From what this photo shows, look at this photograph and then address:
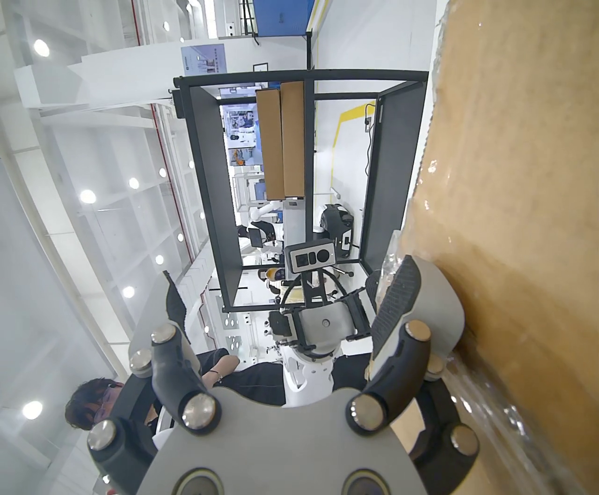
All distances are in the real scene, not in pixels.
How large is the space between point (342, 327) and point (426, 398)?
0.171 meters

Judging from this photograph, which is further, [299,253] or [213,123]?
[213,123]

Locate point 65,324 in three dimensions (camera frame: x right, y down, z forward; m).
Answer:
(-3.368, 1.006, 3.145)

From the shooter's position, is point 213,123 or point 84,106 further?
point 84,106

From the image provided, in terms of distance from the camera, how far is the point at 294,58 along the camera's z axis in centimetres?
296.5

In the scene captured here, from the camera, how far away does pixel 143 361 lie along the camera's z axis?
74mm

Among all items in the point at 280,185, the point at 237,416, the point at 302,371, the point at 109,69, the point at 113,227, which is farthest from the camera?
the point at 113,227

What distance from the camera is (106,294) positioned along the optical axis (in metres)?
3.478

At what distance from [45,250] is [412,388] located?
4.546 metres

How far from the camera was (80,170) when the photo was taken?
10.569 ft

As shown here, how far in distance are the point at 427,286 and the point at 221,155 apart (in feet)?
2.822

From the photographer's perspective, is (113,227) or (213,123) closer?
(213,123)

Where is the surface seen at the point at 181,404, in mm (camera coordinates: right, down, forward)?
(-31, 41, 62)

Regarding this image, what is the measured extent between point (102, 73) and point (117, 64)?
0.879 feet

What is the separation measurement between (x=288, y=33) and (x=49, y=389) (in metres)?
5.822

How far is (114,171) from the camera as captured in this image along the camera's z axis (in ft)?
12.509

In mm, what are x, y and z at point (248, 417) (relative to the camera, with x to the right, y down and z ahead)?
(-13, 44, 62)

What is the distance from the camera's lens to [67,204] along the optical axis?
302.0 centimetres

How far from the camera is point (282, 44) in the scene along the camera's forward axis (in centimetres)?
288.0

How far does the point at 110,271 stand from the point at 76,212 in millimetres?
1085

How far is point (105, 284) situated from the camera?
348.9cm

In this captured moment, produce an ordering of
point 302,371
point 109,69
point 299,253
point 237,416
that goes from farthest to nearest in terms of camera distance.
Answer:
1. point 109,69
2. point 302,371
3. point 299,253
4. point 237,416

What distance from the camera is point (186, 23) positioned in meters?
4.184
